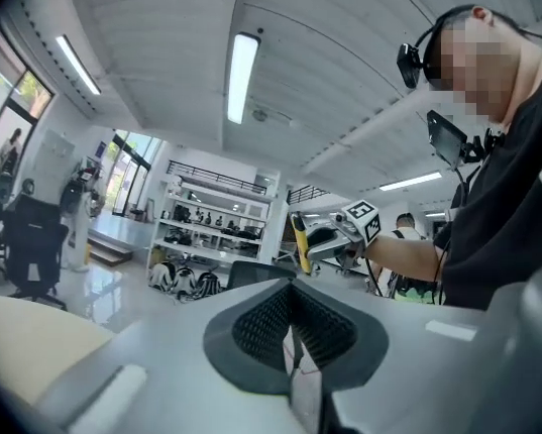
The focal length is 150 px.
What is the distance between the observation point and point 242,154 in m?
3.270

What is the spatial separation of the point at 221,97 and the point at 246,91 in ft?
2.085

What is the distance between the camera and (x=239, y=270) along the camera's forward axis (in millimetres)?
1120

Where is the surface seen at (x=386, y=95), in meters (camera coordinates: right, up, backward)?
(1.273, 1.368, -1.113)

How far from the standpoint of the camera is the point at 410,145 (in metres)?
1.692

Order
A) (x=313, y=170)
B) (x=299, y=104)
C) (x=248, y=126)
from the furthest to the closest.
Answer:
(x=313, y=170), (x=248, y=126), (x=299, y=104)

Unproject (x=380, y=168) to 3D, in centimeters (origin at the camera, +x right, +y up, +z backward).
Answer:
(228.7, 101.1, -262.7)

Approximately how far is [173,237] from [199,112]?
89.42 inches

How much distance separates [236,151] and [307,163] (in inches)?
64.12

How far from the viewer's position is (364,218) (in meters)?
0.293

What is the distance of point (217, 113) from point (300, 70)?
1.535 metres

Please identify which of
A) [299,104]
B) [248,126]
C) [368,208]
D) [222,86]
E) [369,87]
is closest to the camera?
[368,208]

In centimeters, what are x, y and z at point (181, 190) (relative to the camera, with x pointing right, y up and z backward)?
(-167.0, 46.6, -263.1)

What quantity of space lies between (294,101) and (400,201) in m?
4.412

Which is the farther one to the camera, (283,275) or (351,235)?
(283,275)

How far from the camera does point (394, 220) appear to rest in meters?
3.912

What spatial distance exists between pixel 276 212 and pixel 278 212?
0.153 ft

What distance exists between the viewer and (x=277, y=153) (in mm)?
3177

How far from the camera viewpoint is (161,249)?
7.996 ft

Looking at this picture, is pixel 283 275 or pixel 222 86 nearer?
pixel 283 275

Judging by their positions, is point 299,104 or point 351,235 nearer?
point 351,235

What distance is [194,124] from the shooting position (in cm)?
257.0

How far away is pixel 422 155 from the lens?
177.2cm
